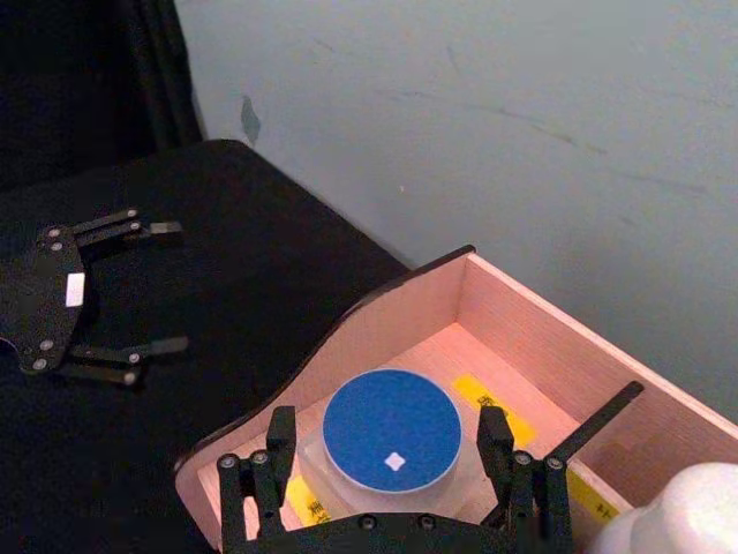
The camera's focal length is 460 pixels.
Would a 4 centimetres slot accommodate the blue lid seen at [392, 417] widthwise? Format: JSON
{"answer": false}

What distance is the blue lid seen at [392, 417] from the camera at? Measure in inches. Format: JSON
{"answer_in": 7}

